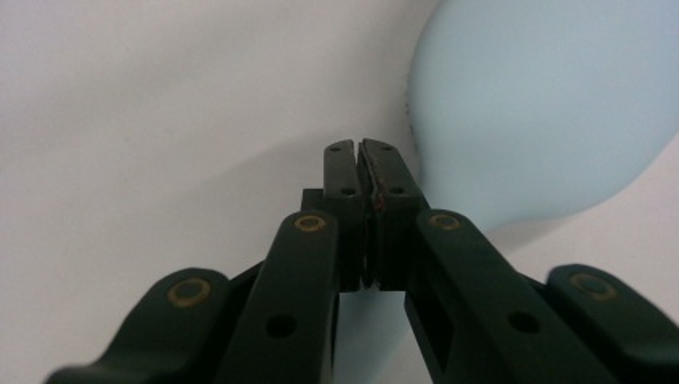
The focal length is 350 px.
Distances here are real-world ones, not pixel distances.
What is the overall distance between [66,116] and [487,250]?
0.477ft

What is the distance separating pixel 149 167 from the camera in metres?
0.125

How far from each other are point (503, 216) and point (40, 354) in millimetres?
171

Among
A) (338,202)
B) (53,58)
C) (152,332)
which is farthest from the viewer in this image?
(53,58)

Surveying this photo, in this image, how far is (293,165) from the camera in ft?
0.411

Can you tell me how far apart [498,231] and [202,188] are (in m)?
0.107

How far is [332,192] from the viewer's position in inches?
3.30

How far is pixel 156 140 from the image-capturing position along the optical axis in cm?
12.5

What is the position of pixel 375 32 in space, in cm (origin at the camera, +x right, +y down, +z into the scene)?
(1.3, -5.7, 12.4)

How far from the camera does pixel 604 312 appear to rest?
0.056 metres

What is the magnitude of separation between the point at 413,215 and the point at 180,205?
87mm

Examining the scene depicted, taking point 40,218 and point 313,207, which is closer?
point 313,207

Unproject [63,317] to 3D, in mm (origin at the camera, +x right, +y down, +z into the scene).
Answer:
(-102, 46, 127)

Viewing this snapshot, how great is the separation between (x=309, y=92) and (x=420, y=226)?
7.1cm

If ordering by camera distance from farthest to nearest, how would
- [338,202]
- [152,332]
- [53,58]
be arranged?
[53,58]
[338,202]
[152,332]

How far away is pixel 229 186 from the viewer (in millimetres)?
125

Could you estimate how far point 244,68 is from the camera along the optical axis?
0.408 feet

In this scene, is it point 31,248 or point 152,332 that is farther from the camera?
point 31,248

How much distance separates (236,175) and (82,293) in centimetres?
7.2

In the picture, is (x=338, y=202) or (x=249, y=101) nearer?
(x=338, y=202)

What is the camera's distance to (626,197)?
12.6 centimetres

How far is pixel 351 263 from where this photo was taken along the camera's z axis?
0.086 meters

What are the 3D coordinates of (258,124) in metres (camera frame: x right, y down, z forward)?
(-0.029, -0.025, 0.125)
